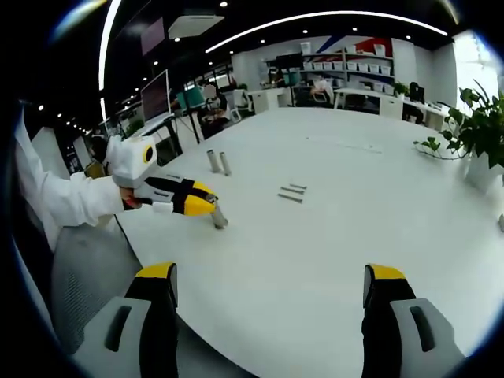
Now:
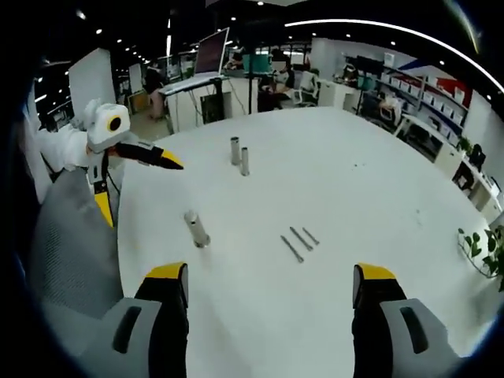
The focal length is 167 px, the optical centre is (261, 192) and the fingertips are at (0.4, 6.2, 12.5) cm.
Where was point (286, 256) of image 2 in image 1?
[287, 204]
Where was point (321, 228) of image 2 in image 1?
[304, 179]
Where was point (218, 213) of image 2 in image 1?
[222, 203]
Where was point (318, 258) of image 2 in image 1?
[311, 197]
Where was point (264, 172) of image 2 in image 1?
[242, 167]
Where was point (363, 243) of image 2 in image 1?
[339, 178]
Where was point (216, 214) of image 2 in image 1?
[222, 204]
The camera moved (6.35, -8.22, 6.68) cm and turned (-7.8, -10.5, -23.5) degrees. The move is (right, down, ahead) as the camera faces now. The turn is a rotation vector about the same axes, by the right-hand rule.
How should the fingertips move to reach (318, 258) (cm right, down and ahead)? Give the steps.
Same point in image 1: (311, 197)
Lens distortion: too large to triangulate
Depth by eye ≈ 22.4 cm
Right of the camera ≈ 8.4 cm
Down from the camera ≈ 9.8 cm
From the fingertips = (right, down, depth) - fingertips = (8.4, 9.8, 22.4) - (0.4, 6.2, 12.5) = (8.0, 3.6, 9.9) cm
Between the fingers? no
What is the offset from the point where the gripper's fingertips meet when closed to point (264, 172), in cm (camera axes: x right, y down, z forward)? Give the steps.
Same point in image 1: (242, 167)
Lens distortion: small
Corrected for the turn = (242, 167) rotated by (7.8, 10.5, 23.5) degrees = (288, 144)
Disparity in y = 144 - 172 = -28 px
Pixels from centre = 144 - 192 = -48 px
Depth = (focal length × move down - pixels from centre × move ahead) / disparity = (167 × (-8.22) - (-48) × 6.68) / (-28) = (-1372.74 - (-320.64)) / (-28) = -1052.1 / (-28) = 37.6 cm
Right of the camera = (x - centre x) × depth / focal length = (264 - 261) × 37.6 / 167 = 0.7 cm
Down from the camera = (y - centre y) × depth / focal length = (172 - 192) × 37.6 / 167 = -4.5 cm
From the fingertips = (right, down, depth) - fingertips = (0.7, -4.5, 37.6) - (0.4, 6.2, 12.5) = (0.3, -10.7, 25.1) cm
Between the fingers? no
